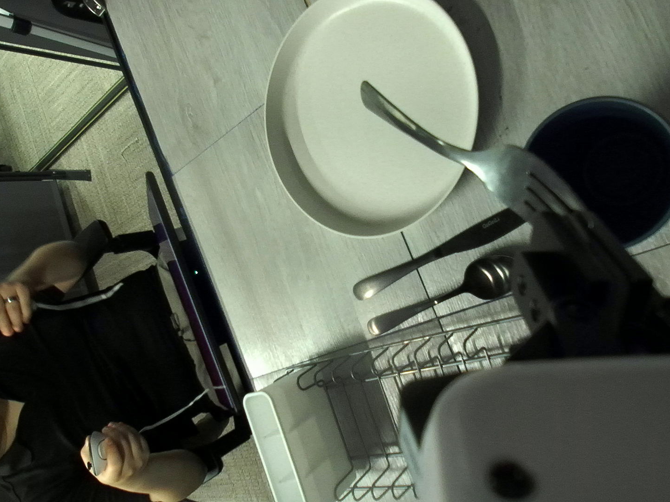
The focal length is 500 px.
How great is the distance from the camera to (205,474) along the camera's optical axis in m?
1.159

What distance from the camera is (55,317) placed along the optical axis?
1.181 m

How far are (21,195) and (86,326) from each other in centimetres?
166.7

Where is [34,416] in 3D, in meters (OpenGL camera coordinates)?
(-0.626, -0.346, -1.089)

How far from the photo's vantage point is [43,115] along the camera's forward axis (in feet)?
8.783

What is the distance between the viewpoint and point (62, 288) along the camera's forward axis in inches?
47.28

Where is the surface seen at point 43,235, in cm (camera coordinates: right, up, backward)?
(-139.9, 7.3, -250.7)

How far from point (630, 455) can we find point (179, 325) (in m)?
1.149

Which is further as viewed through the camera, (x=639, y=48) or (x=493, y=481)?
(x=639, y=48)

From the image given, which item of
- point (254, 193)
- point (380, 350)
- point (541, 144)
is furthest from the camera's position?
point (254, 193)

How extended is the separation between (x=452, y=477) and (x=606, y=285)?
75 mm

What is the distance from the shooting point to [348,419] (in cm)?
60.1

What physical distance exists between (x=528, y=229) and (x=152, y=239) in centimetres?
115.1

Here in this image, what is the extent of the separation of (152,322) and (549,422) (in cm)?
117.8

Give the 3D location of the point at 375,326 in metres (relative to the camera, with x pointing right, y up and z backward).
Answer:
(0.046, -0.084, -0.561)

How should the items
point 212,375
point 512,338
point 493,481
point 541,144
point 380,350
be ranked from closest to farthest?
point 493,481, point 541,144, point 512,338, point 380,350, point 212,375

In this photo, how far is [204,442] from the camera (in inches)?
48.51

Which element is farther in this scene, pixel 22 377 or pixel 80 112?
pixel 80 112

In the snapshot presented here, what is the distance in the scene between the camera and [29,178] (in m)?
2.549

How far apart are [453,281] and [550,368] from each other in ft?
1.396

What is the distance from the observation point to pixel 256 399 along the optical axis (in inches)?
21.49

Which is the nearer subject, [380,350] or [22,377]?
[380,350]

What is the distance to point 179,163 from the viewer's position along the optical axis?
0.704 metres
